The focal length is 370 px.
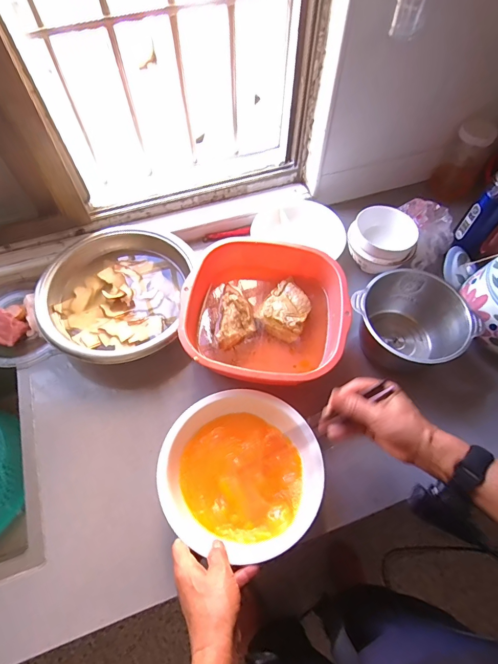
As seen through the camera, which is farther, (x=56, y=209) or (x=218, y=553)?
(x=56, y=209)

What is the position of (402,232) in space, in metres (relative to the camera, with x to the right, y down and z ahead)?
(0.295, -0.191, 0.705)

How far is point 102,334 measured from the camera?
643mm

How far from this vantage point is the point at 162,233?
71.4 centimetres

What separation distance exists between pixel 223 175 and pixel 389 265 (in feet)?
1.476

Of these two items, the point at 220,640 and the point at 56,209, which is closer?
the point at 220,640

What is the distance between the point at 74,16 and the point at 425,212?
68.3cm

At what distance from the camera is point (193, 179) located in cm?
86.0

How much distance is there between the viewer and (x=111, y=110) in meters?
0.691

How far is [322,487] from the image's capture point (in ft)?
1.619

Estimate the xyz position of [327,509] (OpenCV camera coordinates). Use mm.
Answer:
(117, 264, 545)

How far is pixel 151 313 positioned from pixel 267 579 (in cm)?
97.7

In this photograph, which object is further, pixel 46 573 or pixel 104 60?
pixel 104 60

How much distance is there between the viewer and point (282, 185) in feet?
2.662

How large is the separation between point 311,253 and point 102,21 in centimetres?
49.3

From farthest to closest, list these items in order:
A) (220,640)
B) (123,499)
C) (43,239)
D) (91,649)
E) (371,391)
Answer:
(91,649) → (43,239) → (123,499) → (371,391) → (220,640)

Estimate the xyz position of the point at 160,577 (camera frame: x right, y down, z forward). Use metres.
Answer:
(-0.123, 0.339, 0.506)

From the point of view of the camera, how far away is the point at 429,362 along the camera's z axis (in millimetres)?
557

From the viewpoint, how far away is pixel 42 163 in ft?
1.949

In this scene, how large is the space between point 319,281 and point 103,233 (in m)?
0.428

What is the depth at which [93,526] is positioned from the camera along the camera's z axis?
0.532 m

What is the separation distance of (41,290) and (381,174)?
736 mm

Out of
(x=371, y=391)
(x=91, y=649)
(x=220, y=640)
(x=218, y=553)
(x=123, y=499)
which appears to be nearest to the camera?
(x=220, y=640)
